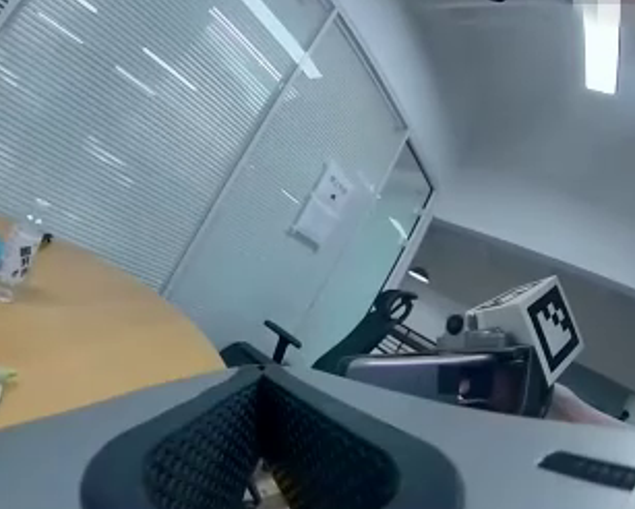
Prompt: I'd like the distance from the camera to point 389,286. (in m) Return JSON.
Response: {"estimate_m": 2.79}

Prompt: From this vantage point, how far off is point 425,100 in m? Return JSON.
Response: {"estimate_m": 2.30}

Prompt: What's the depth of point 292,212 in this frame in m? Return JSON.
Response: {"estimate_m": 1.74}

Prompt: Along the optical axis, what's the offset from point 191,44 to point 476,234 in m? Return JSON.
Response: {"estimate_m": 1.60}

